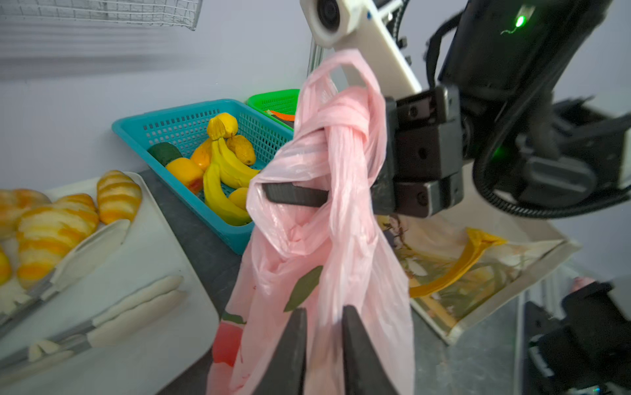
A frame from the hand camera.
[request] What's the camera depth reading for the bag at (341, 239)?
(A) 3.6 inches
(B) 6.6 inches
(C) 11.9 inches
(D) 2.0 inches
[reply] A
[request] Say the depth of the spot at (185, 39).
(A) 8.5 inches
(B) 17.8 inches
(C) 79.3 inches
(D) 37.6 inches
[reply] B
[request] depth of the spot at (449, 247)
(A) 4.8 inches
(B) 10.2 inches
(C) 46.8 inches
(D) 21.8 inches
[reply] B
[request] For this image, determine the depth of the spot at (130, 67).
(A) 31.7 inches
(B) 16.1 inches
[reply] B
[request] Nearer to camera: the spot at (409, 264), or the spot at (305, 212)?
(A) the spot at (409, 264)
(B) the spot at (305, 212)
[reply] B
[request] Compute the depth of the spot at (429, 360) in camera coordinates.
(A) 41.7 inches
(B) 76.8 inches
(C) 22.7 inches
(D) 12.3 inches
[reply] D
